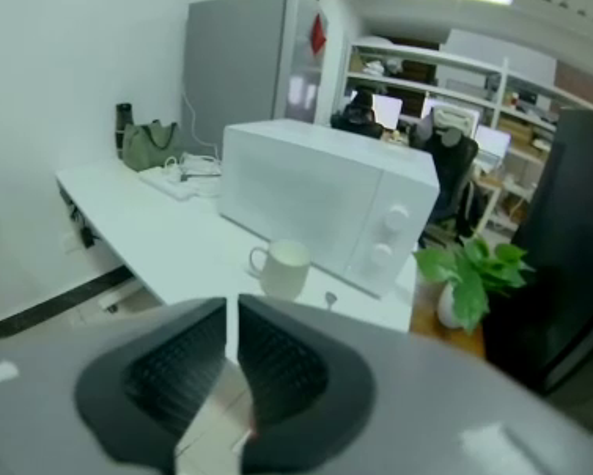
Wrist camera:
1. The spot at pixel [95, 206] vs the spot at pixel [51, 312], which is nearer the lens? Tell me briefly.
The spot at pixel [95, 206], by the look of it.
2. what's the gap in depth from the spot at pixel [139, 220] to the spot at pixel [332, 93]
Tell me briefly.
Roughly 219.5 cm.
3. the spot at pixel [386, 186] vs the spot at pixel [213, 136], which is further away
Answer in a sentence.
It's the spot at pixel [213, 136].
4. How far away from the viewer does the spot at pixel [189, 36] sit? Tell me briefly.
Around 75.7 cm.
5. Judging from the image, how far is the spot at pixel [139, 220] from the spot at pixel [213, 136]? Tell me briefly.
Straight line: 62.8 cm.
